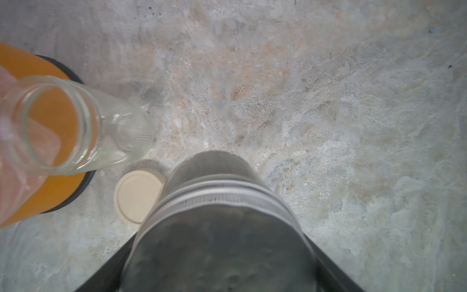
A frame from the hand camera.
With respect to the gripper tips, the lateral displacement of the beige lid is 12.6 cm to the left.
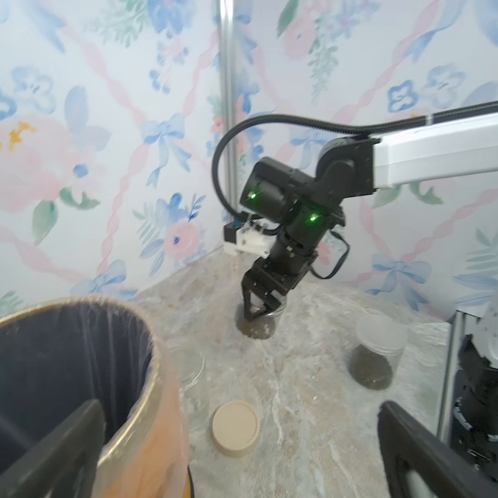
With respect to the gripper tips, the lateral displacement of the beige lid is 1.6 cm to the left.
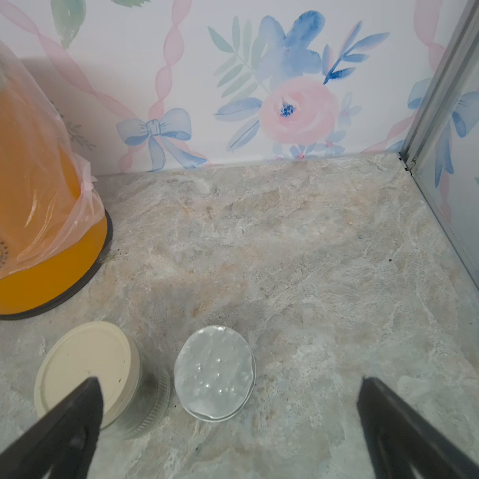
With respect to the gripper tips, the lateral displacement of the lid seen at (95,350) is 12.4 cm to the left.
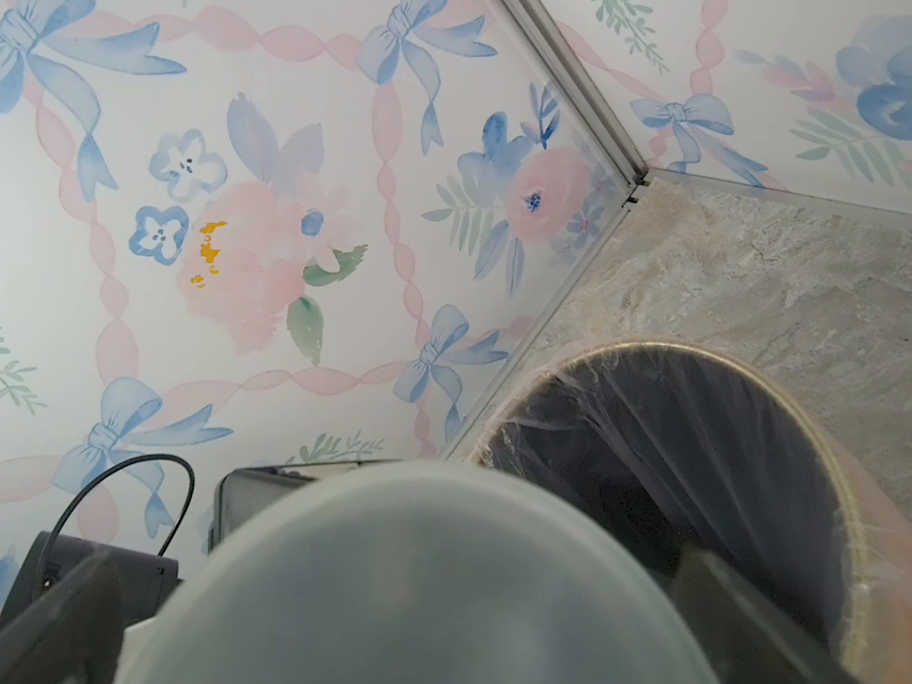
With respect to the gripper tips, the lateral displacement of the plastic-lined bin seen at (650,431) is 15.6 cm to the right.
